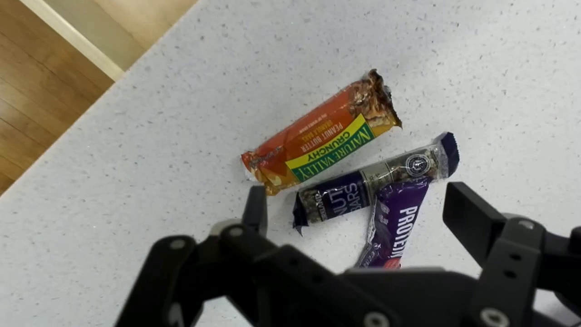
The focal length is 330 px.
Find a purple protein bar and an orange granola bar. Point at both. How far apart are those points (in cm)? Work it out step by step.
Purple protein bar: pixel (399, 217), depth ≈ 27.4 cm
Orange granola bar: pixel (320, 136), depth ≈ 24.1 cm
Difference across the image ≈ 9.4 cm
Depth difference = 27.4 - 24.1 = 3.3 cm
Distance = sqrt(difference across the image^2 + depth difference^2) = sqrt(9.4^2 + 3.3^2) = 10.0 cm
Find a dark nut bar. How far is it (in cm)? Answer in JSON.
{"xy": [377, 175], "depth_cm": 28.0}
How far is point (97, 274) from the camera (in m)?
0.301
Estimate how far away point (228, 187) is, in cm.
27.9
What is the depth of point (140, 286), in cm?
8.6
